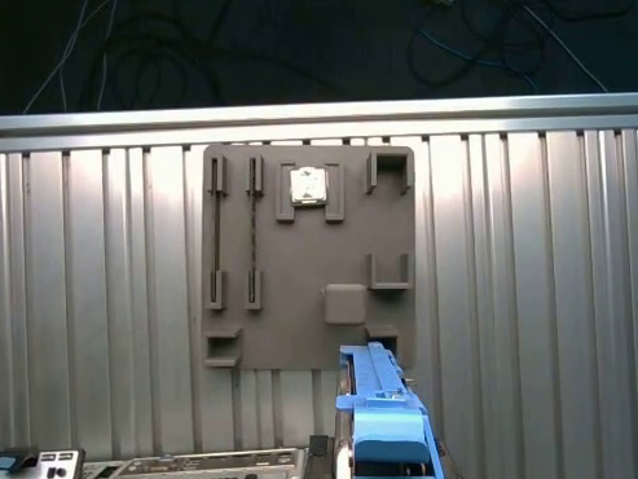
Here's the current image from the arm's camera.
Query: What depth would a depth sensor at the camera report for the disk at (377, 442)? No need to be exact. Write numbers in words.
Result: eleven centimetres
Query: What depth would a depth sensor at the camera report for the grey holder plate at (311, 295)? No need to be exact. Write numbers in words.
Result: forty-nine centimetres
Query: What depth would a depth sensor at the camera report for pixel (497, 18)? No need to be exact. Write numbers in words.
Result: one hundred thirty-seven centimetres
Query: What depth would a depth sensor at the camera report for pixel (335, 139)? No need to be exact. Write numbers in words.
Result: fifty-two centimetres
Query: What depth would a depth sensor at the camera report for pixel (451, 254)? No need to be exact. Write numbers in words.
Result: fifty-one centimetres
Query: What depth would a depth sensor at the camera report for pixel (188, 316)? No need to be exact. Write numbers in words.
Result: fifty-one centimetres
Query: Depth reading at pixel (42, 365)? No need to be exact. Write numbers in words.
Result: fifty centimetres
Query: What is the distance between the camera and pixel (594, 333)? No need to be exact. Write numbers in words.
Result: fifty centimetres
